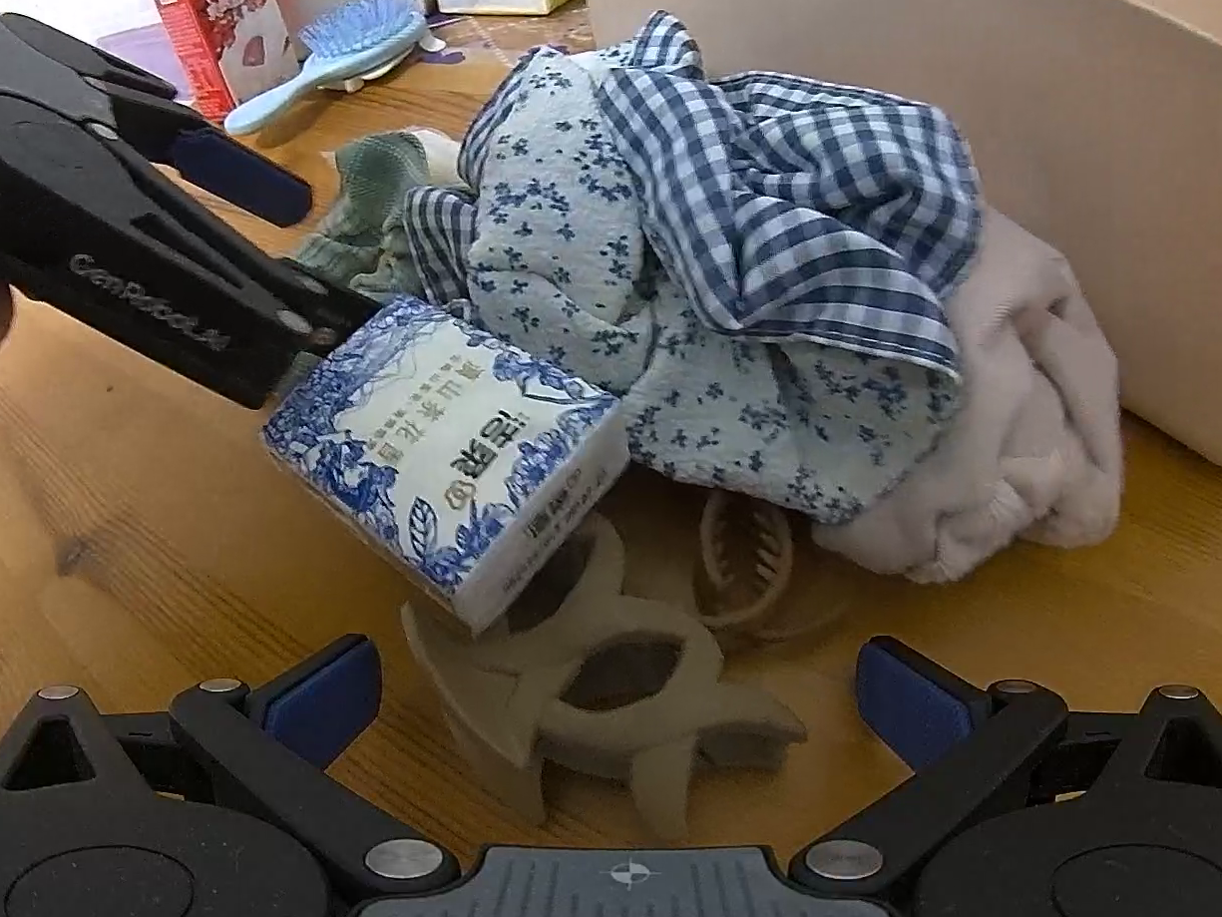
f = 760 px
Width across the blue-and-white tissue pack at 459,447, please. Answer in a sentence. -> Side to side, the width of the blue-and-white tissue pack at 459,447 is about 4.2 centimeters.
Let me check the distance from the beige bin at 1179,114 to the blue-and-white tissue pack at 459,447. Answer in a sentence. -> The distance from the beige bin at 1179,114 to the blue-and-white tissue pack at 459,447 is 14.6 centimeters.
